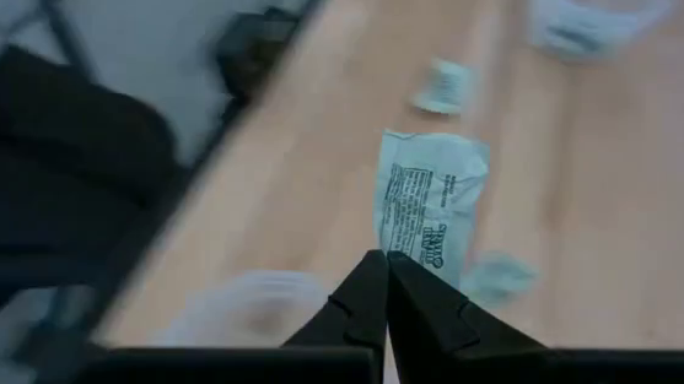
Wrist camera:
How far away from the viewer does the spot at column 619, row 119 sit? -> Roughly 29.4 centimeters
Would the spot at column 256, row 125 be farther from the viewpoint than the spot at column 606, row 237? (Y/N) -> Y
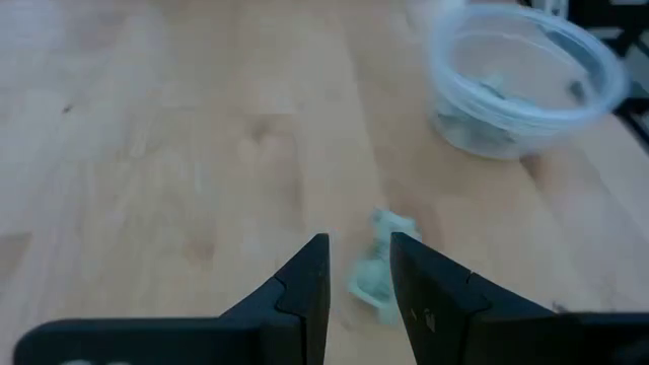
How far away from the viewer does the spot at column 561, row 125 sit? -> Roughly 16.9 centimeters
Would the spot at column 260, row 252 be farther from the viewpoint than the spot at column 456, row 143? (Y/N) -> N
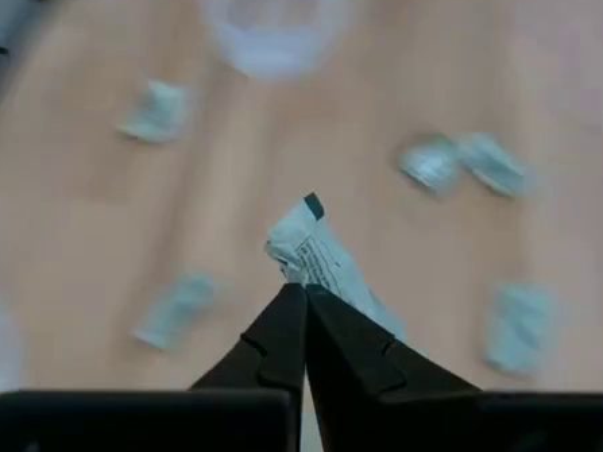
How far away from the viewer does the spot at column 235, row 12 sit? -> Roughly 39.6 centimeters
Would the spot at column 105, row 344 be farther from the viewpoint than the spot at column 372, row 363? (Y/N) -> Y
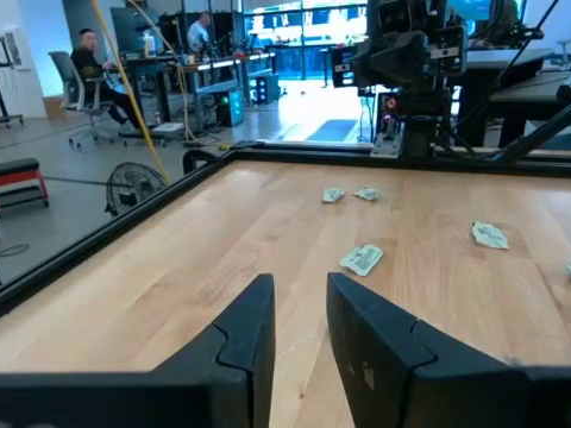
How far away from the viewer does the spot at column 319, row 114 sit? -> Roughly 519.6 centimeters
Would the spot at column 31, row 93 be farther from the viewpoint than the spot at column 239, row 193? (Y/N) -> Y
